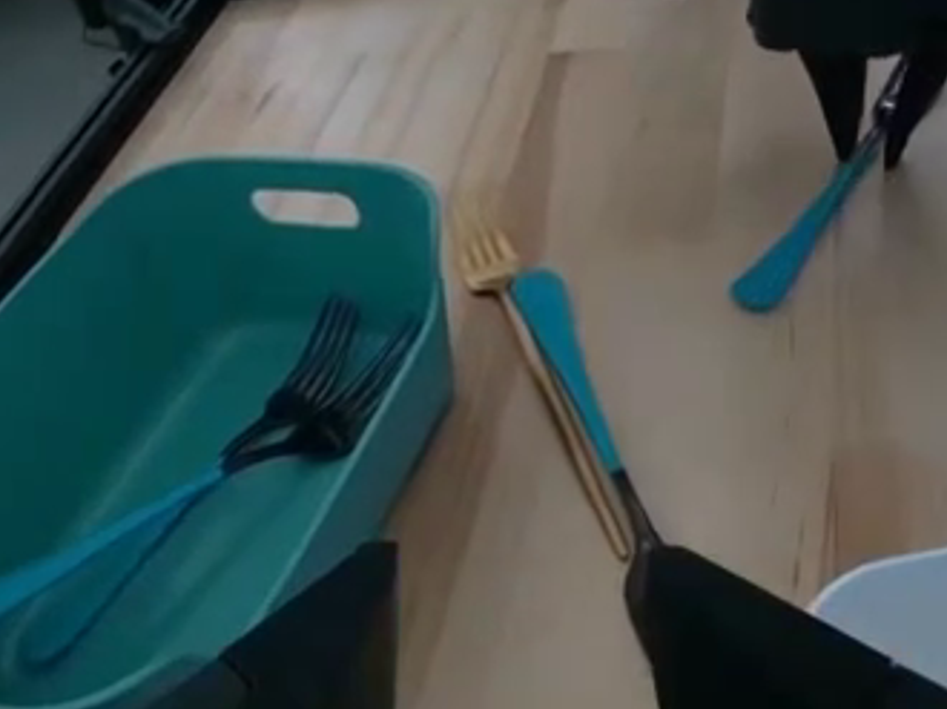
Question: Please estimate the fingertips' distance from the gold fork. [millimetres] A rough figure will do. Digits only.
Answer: 297

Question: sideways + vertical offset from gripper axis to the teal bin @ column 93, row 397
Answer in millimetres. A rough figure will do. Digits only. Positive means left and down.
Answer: 148, 51

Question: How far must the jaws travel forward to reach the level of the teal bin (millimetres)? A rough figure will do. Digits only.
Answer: 240

